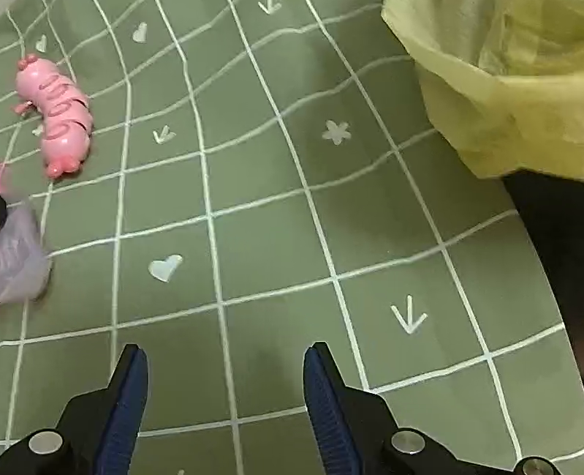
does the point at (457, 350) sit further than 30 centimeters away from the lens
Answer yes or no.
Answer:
No
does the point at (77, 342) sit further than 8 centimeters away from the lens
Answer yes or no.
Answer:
Yes
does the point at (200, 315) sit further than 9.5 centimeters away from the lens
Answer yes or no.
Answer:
Yes
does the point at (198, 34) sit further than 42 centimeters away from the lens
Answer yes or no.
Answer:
No
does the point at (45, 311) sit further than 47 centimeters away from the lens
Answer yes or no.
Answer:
No
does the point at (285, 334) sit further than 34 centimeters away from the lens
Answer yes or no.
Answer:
No
